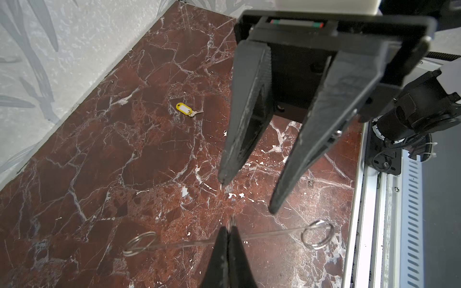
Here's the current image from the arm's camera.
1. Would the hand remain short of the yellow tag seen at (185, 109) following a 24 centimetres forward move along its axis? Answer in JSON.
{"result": true}
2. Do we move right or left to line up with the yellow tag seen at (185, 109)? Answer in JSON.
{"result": "left"}
